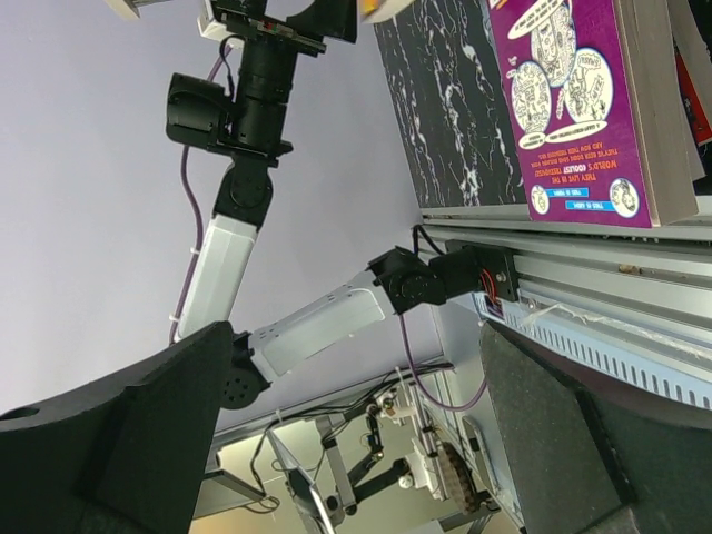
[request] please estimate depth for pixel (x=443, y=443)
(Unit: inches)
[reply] 56.7 inches
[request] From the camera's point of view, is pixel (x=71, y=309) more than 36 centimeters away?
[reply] yes
